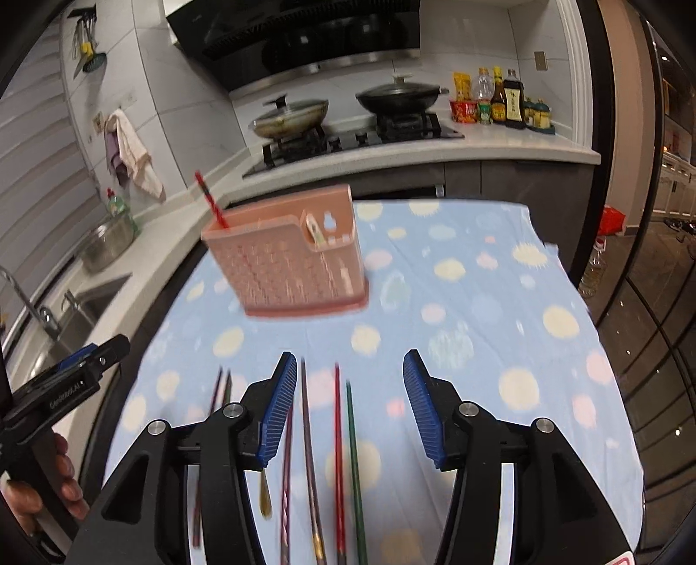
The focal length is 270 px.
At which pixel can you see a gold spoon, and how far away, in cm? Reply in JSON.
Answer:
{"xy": [266, 491], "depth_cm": 19.9}

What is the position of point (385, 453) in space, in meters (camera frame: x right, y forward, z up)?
(0.033, 0.214, -0.147)

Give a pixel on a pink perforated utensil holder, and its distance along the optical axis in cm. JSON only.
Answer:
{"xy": [287, 261], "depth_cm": 30.2}

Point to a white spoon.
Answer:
(314, 229)

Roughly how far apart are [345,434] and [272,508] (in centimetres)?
10.7

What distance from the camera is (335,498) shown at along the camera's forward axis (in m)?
0.189

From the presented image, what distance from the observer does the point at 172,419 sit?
0.270 m

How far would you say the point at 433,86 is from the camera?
0.738 m

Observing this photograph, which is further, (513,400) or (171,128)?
(171,128)

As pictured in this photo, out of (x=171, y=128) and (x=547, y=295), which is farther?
(x=171, y=128)

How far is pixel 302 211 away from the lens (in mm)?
324

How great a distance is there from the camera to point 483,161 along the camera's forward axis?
26.40 inches

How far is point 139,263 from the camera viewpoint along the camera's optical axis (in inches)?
20.85

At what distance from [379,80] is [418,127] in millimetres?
407

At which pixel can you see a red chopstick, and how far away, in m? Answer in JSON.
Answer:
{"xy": [211, 204], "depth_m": 0.321}

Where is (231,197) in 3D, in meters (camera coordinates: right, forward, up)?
(-0.375, 0.764, 0.302)

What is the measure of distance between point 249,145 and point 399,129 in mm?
789

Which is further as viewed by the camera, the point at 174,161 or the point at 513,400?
the point at 174,161

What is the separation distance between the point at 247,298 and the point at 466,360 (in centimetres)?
29.3

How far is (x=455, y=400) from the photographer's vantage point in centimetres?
8.1

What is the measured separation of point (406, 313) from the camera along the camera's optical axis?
0.332m
